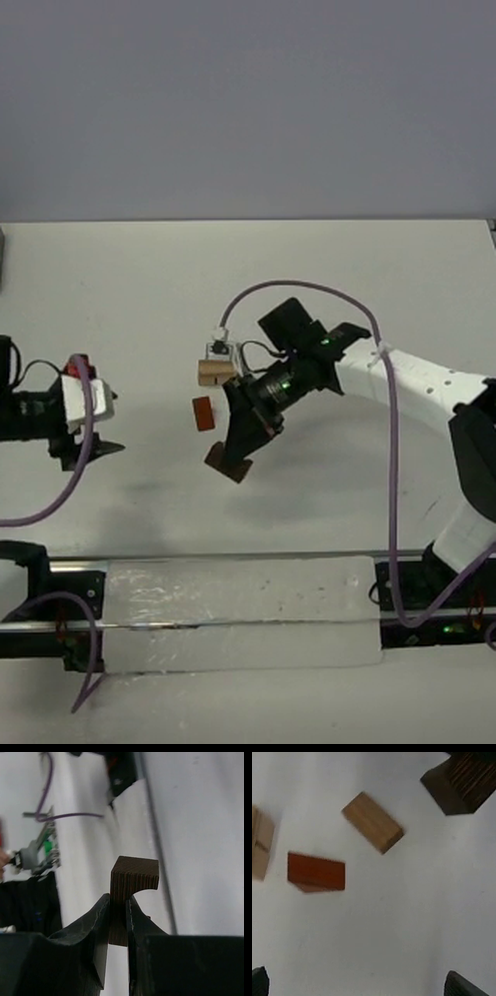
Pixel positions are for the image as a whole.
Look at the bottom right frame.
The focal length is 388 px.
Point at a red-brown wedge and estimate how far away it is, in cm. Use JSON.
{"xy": [316, 873], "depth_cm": 36.3}
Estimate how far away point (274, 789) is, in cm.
41.6
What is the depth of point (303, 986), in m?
0.37
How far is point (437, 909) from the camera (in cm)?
35.5
